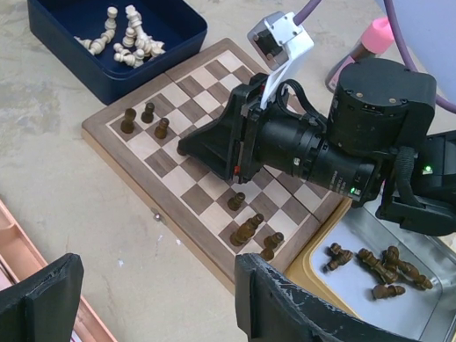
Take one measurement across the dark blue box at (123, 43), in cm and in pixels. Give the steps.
Physical size: about 21.4 cm
Edge pixels: (43, 43), (201, 43)
Apparent size = 201 - 43 = 158 px
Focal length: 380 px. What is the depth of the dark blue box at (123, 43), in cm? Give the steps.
Distance = focal length * physical size / apparent size = 380 * 21.4 / 158 = 51.5 cm
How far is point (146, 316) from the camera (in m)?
0.393
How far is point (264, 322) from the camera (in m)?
0.106
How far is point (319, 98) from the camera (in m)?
0.617
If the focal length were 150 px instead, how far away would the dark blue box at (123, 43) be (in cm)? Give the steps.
Distance = focal length * physical size / apparent size = 150 * 21.4 / 158 = 20.3 cm
